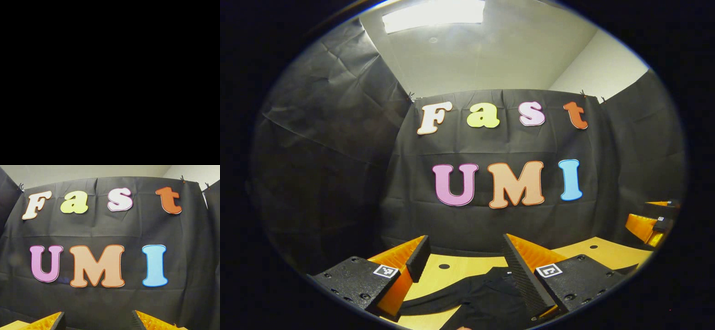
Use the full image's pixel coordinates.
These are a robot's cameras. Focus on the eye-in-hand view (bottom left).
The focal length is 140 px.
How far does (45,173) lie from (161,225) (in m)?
2.580

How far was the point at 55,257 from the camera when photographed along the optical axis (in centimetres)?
93.0

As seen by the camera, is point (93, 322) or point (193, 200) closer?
point (93, 322)

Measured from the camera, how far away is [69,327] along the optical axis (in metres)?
0.784

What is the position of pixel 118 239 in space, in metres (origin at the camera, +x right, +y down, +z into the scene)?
(0.061, -0.065, 0.934)

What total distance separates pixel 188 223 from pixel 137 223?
392mm

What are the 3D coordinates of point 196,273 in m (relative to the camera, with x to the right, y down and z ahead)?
(0.588, 0.178, 0.800)

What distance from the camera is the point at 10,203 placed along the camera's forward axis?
1.034m

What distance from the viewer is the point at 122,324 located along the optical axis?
30.31 inches

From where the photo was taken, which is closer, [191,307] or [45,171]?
[191,307]

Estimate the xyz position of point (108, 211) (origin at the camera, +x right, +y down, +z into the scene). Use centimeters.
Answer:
(-0.8, -30.5, 101.3)

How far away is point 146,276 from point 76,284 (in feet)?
1.512

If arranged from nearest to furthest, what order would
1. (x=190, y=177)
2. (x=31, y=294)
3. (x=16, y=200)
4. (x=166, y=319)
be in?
(x=166, y=319) → (x=31, y=294) → (x=16, y=200) → (x=190, y=177)

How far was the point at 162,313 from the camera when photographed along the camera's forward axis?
2.483 ft

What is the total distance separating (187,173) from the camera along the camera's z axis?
1563 millimetres

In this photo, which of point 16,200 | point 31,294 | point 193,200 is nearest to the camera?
point 31,294

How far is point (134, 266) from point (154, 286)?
0.193 meters

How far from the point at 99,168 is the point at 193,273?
252.5cm

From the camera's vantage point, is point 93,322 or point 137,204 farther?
point 137,204

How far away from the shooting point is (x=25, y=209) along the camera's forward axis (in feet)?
3.578

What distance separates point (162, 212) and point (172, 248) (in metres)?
0.312

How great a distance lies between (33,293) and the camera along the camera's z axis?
2.815ft

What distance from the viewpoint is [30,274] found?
89.8 cm
